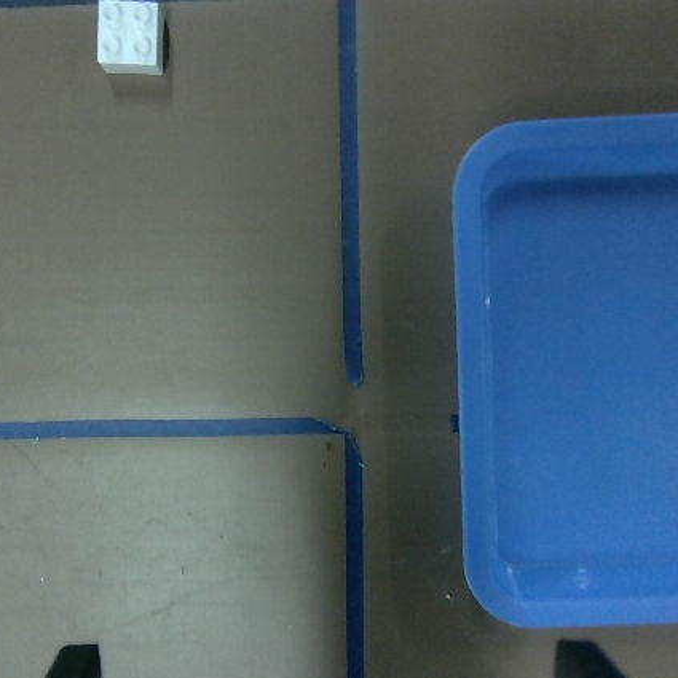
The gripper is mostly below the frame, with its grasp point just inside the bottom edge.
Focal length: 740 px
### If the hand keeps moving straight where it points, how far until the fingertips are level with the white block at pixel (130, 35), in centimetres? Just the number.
25.9

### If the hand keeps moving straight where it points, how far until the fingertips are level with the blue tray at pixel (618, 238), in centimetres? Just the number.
26.8

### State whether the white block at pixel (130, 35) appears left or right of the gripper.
left

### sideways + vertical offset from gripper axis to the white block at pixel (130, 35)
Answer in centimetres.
left by 9.1, up by 21.6

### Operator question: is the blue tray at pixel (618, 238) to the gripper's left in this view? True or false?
false

